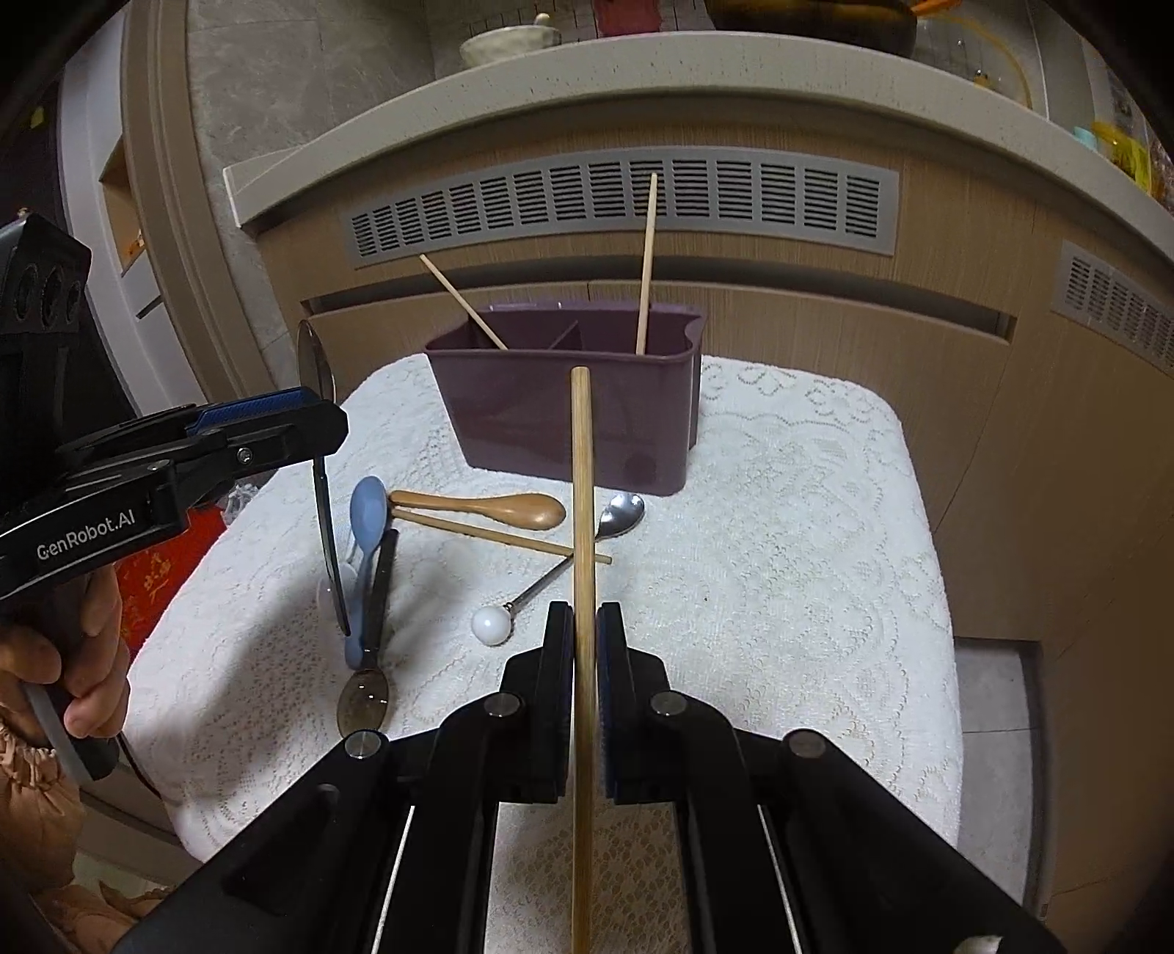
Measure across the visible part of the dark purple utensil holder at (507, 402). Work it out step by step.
True size: about 13.5 cm
Edges: (554, 478), (567, 303)
Apparent size = sqrt((567 - 554)^2 + (478 - 303)^2) = 175 px
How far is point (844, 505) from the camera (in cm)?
28.7
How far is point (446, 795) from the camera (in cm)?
6.0
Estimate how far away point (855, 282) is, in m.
0.329
